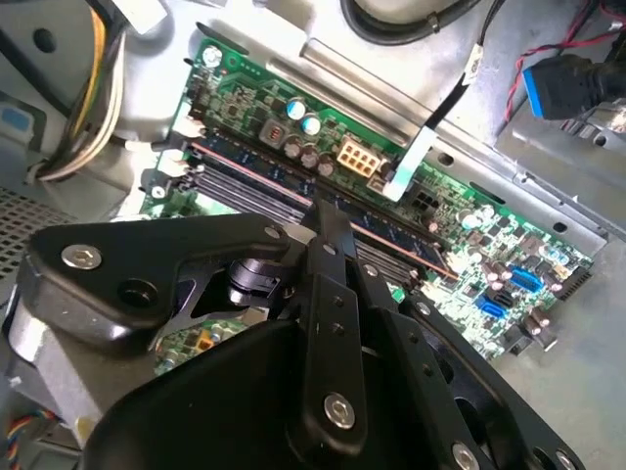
depth from camera for the surface at column 589, row 149
Use cm.
=> Approximately 14.2 cm.
Which is the closer of the two, the surface at column 211, row 30 or the surface at column 75, row 294?
=> The surface at column 75, row 294.
What's the length of the vector from the surface at column 75, row 294 to the surface at column 211, row 30? Use cm.
=> Approximately 15.0 cm.
Need depth of the surface at column 91, row 268 from the camera. Use cm.
=> Approximately 6.8 cm.
